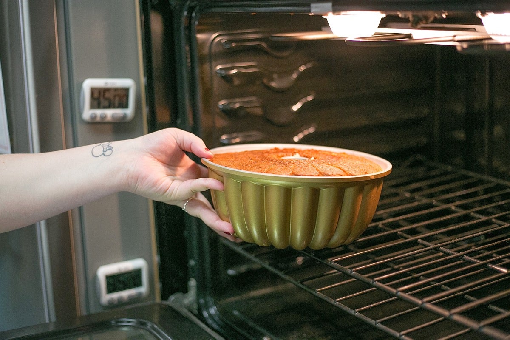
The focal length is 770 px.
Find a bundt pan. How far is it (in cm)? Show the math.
Pixel: (296, 202)
Edge pixels: (212, 197), (376, 206)
Apparent size = √((376 - 212)² + (206 - 197)²) = 164 px
True size ≈ 21.6 cm
Depth = focal length · true size / apparent size = 770 · 21.6 / 164 = 101.4 cm
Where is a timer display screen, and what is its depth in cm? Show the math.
Pixel: (109, 97)
Edge pixels: (90, 98), (128, 97)
Apparent size = √((128 - 90)² + (98 - 97)²) = 38 px
True size ≈ 6.0 cm
Depth = focal length · true size / apparent size = 770 · 6.0 / 38 = 121.6 cm
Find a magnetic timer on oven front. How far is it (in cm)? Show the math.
Pixel: (107, 100)
Edge pixels: (80, 102), (134, 97)
Apparent size = √((134 - 80)² + (102 - 97)²) = 54 px
True size ≈ 8.6 cm
Depth = focal length · true size / apparent size = 770 · 8.6 / 54 = 122.6 cm
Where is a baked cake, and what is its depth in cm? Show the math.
Pixel: (296, 161)
Edge pixels: (211, 158), (381, 168)
Apparent size = √((381 - 211)² + (168 - 158)²) = 170 px
True size ≈ 23.3 cm
Depth = focal length · true size / apparent size = 770 · 23.3 / 170 = 105.5 cm
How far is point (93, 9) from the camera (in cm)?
117.8
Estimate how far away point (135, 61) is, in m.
1.225
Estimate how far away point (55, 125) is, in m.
1.180
